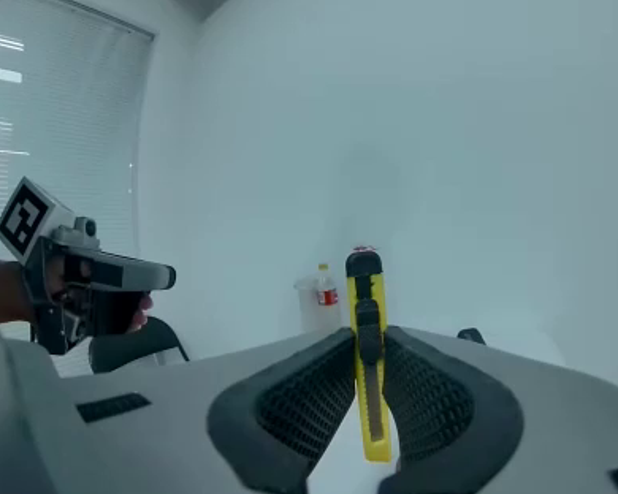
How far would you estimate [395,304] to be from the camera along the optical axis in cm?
72.7

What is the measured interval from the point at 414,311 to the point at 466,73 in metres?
0.751

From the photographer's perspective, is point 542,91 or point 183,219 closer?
point 542,91

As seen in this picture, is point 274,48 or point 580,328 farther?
point 274,48

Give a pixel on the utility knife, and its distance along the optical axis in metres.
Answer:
(370, 353), 0.102 metres

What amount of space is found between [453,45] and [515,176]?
1.495 feet

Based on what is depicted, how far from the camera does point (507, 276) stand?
51.0 cm

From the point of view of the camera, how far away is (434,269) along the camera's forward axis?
63.5 centimetres

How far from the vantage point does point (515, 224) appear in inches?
18.74

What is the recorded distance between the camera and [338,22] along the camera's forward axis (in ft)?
2.258

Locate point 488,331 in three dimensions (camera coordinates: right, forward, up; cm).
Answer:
(50.0, 56.0, -27.0)

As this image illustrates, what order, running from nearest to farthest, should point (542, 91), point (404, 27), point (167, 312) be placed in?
point (542, 91)
point (404, 27)
point (167, 312)

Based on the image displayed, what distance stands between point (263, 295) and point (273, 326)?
13.5cm

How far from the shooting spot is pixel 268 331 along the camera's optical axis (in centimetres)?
103.8

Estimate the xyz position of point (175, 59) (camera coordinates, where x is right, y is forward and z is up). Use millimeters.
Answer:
(-949, 1247, 1142)

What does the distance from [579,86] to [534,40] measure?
19.4 centimetres

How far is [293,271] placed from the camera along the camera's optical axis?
92.0 centimetres

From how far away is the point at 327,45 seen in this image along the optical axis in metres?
0.728
